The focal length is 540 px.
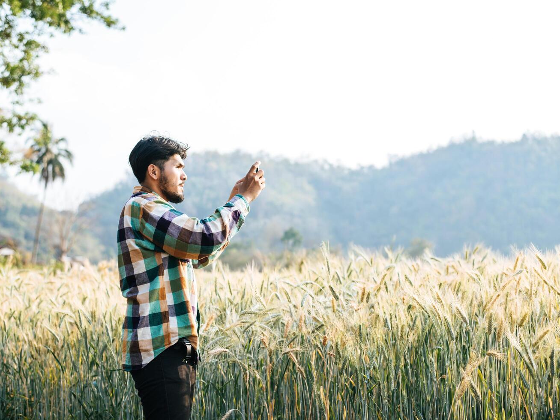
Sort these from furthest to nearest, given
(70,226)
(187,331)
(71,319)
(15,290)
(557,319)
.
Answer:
(70,226), (15,290), (71,319), (557,319), (187,331)

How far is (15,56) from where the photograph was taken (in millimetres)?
10518

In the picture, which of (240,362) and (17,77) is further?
(17,77)

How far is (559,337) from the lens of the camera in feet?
7.65

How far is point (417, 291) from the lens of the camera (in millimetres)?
2806

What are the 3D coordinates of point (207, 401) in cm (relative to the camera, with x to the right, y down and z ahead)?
(-38, 101, 282)

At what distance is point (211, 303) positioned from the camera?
3.55m

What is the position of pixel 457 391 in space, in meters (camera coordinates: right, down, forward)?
(0.67, 0.69, 2.06)

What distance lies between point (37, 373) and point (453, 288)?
2639 millimetres

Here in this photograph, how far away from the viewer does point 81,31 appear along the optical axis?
35.7 ft

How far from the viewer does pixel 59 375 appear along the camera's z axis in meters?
3.45

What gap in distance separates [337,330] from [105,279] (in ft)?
10.9

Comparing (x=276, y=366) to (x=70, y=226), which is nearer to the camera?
(x=276, y=366)

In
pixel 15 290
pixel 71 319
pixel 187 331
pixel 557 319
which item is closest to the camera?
pixel 187 331

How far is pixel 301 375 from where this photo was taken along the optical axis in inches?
103

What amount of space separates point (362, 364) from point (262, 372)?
1.72 feet

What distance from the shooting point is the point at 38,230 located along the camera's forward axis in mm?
41808

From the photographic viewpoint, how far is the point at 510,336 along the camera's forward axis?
214cm

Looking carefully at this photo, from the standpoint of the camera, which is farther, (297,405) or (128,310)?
(297,405)

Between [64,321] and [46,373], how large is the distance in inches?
13.8

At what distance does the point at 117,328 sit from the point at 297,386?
1279 millimetres

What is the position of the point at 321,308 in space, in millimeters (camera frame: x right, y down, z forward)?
(209, 496, 2721)

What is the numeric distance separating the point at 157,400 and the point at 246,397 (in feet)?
3.16
